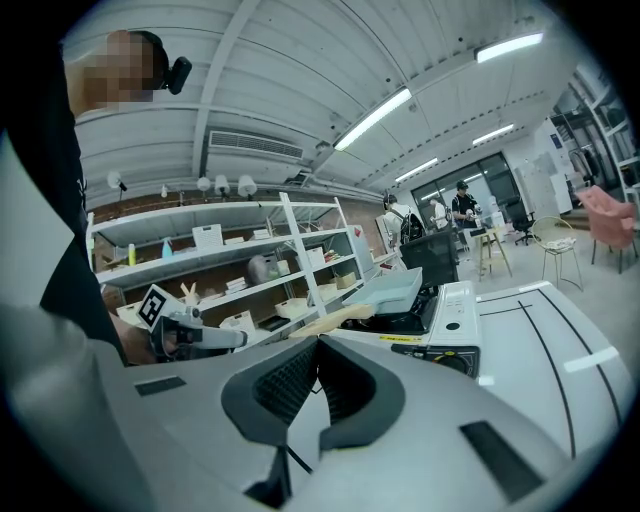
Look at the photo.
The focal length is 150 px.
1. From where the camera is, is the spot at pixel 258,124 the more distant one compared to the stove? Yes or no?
Yes.
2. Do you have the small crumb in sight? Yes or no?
No.
